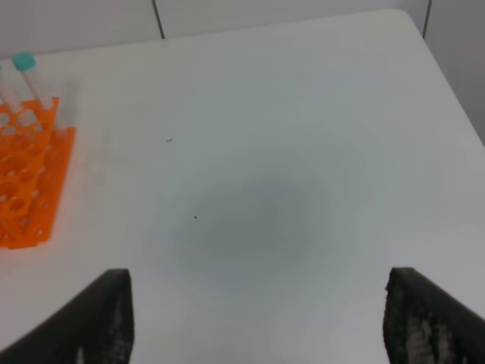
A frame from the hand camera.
The test tube @ 24,61, relative to the gripper: left side or right side?
=> left
how far ahead along the gripper direction is the test tube @ 24,61
=> 38.4 centimeters
Up or down in my own frame, to aim at the test tube @ 24,61?
=> up
